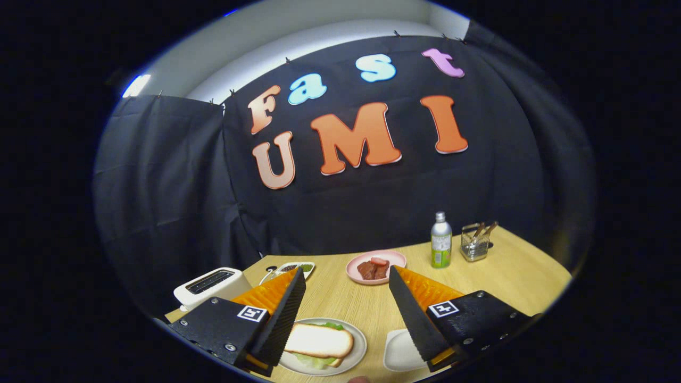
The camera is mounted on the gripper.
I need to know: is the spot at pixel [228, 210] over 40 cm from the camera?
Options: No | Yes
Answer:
Yes
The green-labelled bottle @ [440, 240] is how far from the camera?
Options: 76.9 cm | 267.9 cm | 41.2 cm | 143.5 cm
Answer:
41.2 cm
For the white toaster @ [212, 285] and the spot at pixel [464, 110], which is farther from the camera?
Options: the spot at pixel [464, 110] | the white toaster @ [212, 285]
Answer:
the spot at pixel [464, 110]
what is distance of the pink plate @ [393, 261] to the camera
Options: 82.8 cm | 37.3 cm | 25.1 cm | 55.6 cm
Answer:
55.6 cm
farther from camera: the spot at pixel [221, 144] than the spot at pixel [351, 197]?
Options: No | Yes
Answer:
Yes
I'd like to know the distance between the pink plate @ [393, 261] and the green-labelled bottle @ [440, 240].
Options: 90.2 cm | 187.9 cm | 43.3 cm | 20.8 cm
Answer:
20.8 cm
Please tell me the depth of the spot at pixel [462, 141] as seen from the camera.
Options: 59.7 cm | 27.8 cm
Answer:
59.7 cm
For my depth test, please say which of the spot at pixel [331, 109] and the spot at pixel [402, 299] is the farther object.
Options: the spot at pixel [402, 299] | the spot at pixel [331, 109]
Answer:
the spot at pixel [331, 109]
